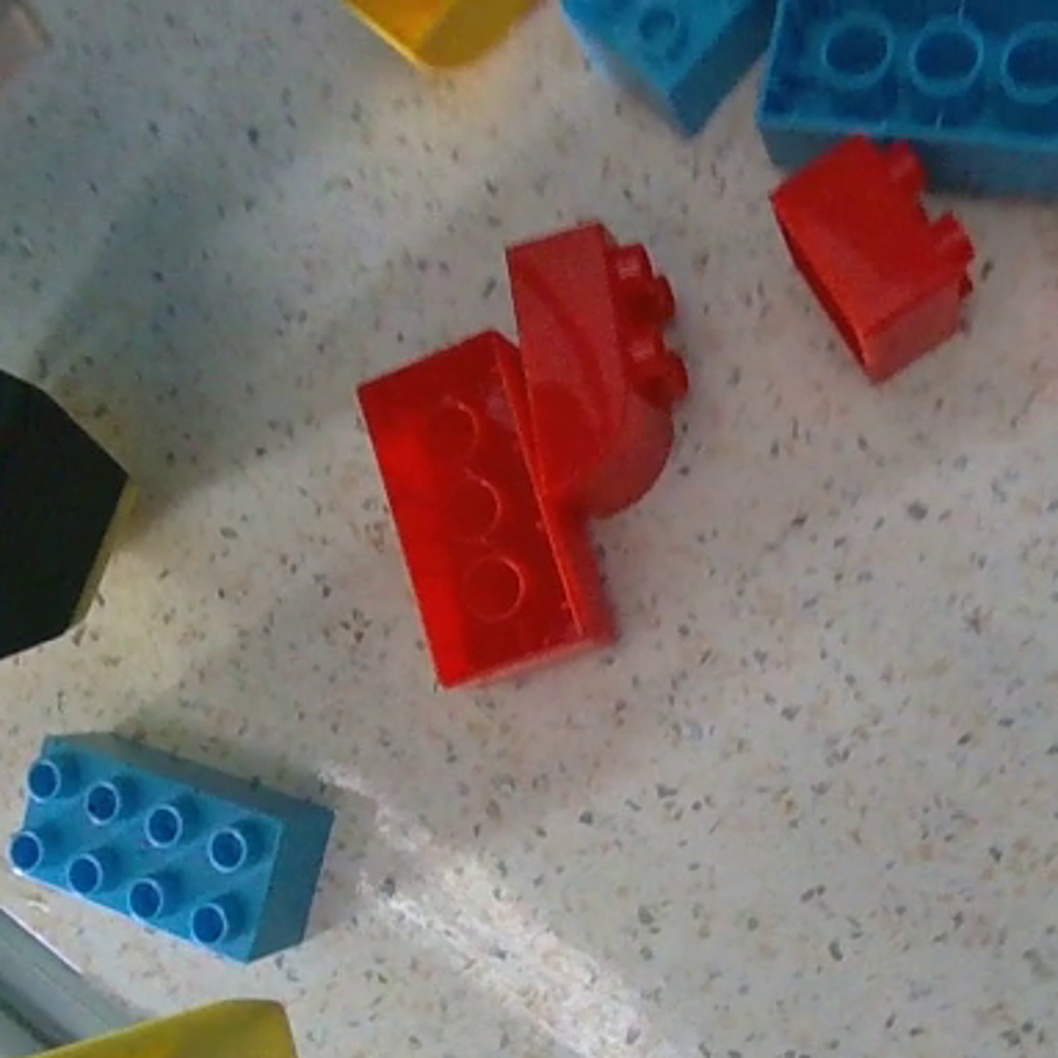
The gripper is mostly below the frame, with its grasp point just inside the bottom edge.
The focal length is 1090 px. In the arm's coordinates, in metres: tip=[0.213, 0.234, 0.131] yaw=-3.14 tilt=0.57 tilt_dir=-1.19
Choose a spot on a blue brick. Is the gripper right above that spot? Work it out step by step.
Blue brick: pixel (175, 846)
Going straight down, the gripper lands at: (850, 870)
Gap right in the image ≈ -0.137 m
Gap up in the image ≈ 0.004 m
Image right, in the arm's axes = (cos(yaw), sin(yaw)) = (cos(-3.14), sin(-3.14)) = (-1.000, -0.002)
Image up, in the arm's axes = (-sin(yaw), cos(yaw)) = (0.002, -1.000)
Move = gap right × image right + gap up × image up = -0.137 × (-1.000, -0.002) + 0.004 × (0.002, -1.000) = (0.137, -0.004) m
Goal = tip + move = (0.213, 0.234) + (0.137, -0.004) = (0.350, 0.230) m
Length of the move = √(0.137² + (-0.004)²) = 0.137 m
Lined up (within 0.02 m)? 0.137 ≥ 0.02, so no
